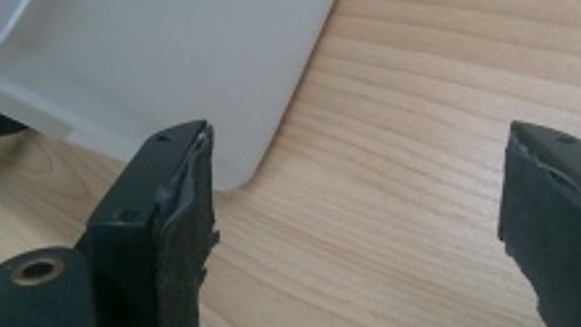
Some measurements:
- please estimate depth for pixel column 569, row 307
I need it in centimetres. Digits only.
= 8.1
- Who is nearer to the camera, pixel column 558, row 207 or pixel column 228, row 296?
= pixel column 558, row 207
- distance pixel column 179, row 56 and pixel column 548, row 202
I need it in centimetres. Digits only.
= 12.6
